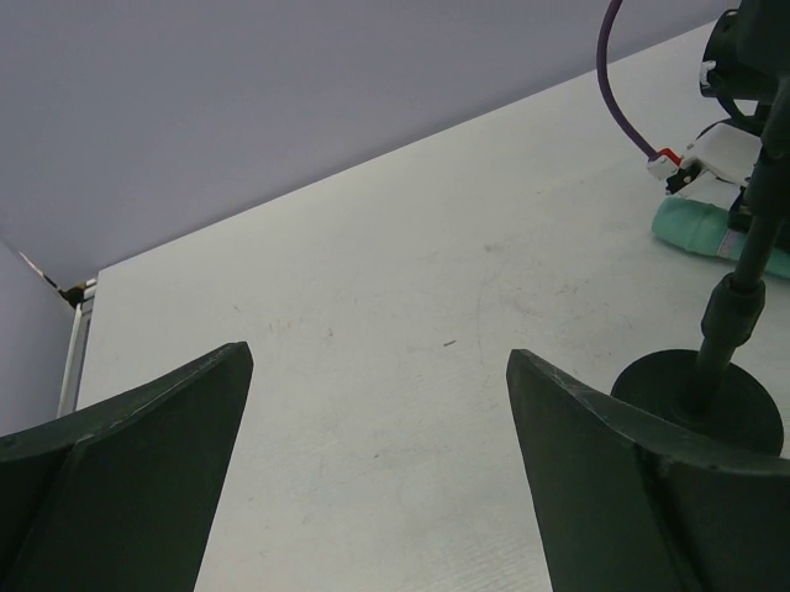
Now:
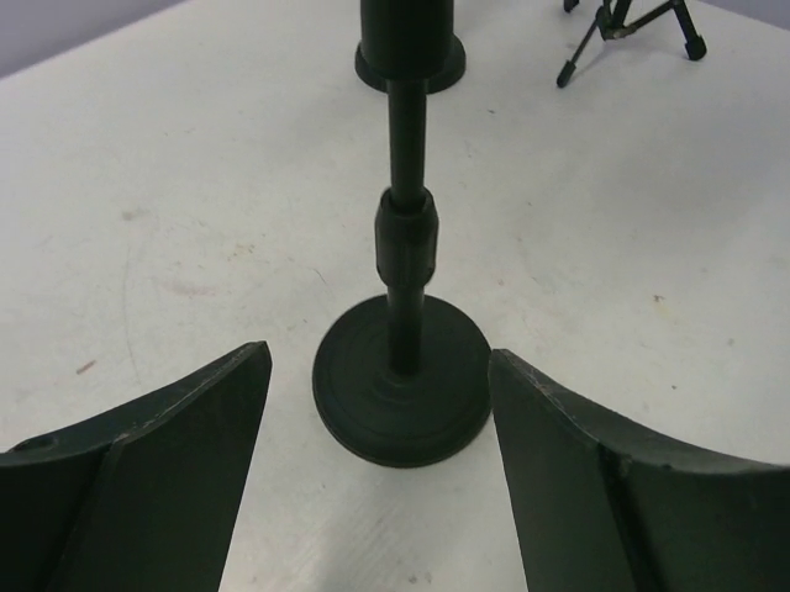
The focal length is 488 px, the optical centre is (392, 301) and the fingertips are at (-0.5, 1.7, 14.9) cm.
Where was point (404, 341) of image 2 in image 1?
[703, 384]
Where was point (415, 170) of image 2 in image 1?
[758, 267]
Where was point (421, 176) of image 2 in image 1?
[761, 272]
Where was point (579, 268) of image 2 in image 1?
out of view
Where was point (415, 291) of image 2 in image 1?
[728, 349]
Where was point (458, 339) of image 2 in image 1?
[750, 401]
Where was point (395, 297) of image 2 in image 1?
[709, 350]
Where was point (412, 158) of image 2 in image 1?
[759, 259]
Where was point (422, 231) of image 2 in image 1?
[750, 307]
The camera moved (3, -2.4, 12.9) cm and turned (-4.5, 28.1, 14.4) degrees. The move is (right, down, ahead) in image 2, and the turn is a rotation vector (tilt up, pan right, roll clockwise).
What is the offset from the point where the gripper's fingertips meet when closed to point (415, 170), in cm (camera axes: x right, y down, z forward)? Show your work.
Same point in image 1: (758, 267)
Lens distortion: small, but there's too little parallax to triangulate reliably
Estimated depth ≈ 15.7 cm
Right of the camera = (x - centre x) · depth / focal length = (415 - 392) · 15.7 / 488 = 0.7 cm
Down from the camera = (y - centre y) · depth / focal length = (170 - 301) · 15.7 / 488 = -4.2 cm
From the fingertips = (right, down, depth) - fingertips = (0.7, -4.2, 15.7) - (-0.5, 1.7, 14.9) = (1.2, -5.9, 0.8) cm
Between the fingers? no
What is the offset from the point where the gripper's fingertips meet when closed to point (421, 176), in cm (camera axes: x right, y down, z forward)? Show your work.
Same point in image 1: (761, 272)
Lens distortion: too large to triangulate
Estimated depth ≈ 16.3 cm
Right of the camera = (x - centre x) · depth / focal length = (421 - 392) · 16.3 / 488 = 1.0 cm
Down from the camera = (y - centre y) · depth / focal length = (176 - 301) · 16.3 / 488 = -4.2 cm
From the fingertips = (right, down, depth) - fingertips = (1.0, -4.2, 16.3) - (-0.5, 1.7, 14.9) = (1.5, -5.9, 1.4) cm
Between the fingers? no
